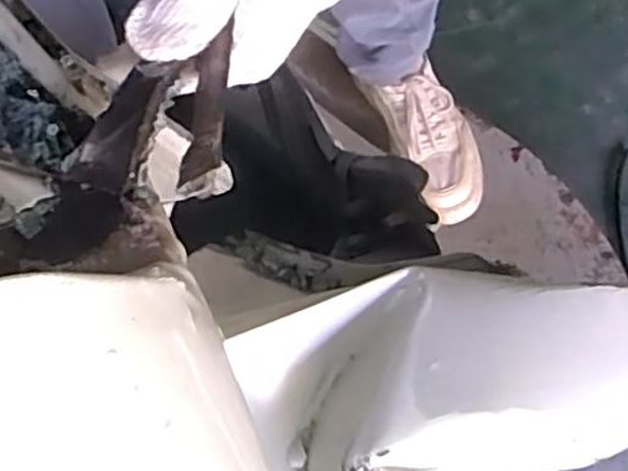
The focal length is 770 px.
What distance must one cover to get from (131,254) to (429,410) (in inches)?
4.57

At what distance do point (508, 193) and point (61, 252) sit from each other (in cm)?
140.4

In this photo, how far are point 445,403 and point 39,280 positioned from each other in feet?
0.471

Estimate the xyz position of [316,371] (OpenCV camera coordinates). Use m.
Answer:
(0.002, 0.056, 0.320)

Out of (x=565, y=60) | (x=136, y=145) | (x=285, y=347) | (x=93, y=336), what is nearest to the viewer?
(x=93, y=336)

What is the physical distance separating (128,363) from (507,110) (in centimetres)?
169.9

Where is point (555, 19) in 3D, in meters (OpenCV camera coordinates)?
(0.616, -0.550, 1.892)

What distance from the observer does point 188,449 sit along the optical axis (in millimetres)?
233

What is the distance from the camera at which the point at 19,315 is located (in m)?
0.214

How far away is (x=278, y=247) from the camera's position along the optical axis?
1.214ft

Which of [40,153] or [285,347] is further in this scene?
[285,347]

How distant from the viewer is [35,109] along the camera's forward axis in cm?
28.7

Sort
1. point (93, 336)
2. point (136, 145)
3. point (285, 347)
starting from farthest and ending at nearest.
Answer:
point (285, 347) → point (136, 145) → point (93, 336)

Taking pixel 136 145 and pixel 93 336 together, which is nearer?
pixel 93 336

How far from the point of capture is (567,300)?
1.000 feet

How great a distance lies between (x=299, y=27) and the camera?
295 mm

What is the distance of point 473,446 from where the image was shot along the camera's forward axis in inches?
11.54

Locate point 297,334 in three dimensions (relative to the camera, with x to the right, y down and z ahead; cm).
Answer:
(-0.5, 4.1, 32.5)

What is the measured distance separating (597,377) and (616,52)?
169.5 cm

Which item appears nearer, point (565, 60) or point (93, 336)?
point (93, 336)

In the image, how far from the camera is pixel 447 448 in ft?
0.941

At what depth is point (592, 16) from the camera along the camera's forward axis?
6.152 feet

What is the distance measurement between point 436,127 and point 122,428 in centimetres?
71.3
